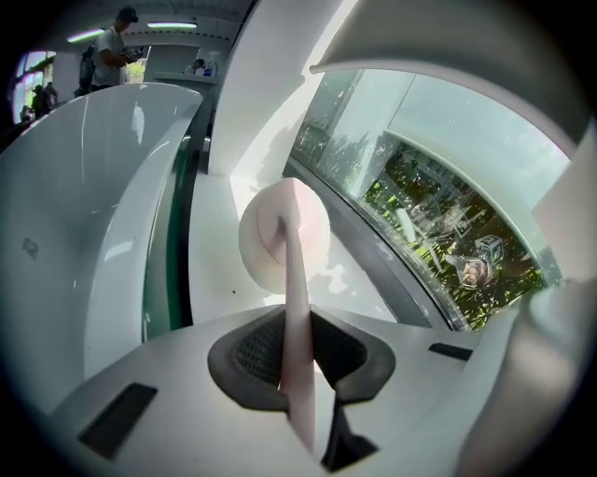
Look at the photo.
Based on this photo, what's the distance between the surface at [262, 108] and the surface at [201, 170] (m)?
0.209
Based on this photo, what's the distance between the surface at [220, 180] and the surface at [425, 275] (m)?
0.524
Based on this photo, what's the distance between the surface at [312, 196] and the surface at [254, 128] (m)?
0.262
Which of these two is further from the camera: the surface at [395, 150], the surface at [312, 196]?
surface at [395, 150]
Depth reading at the surface at [201, 170] (m)?
0.292
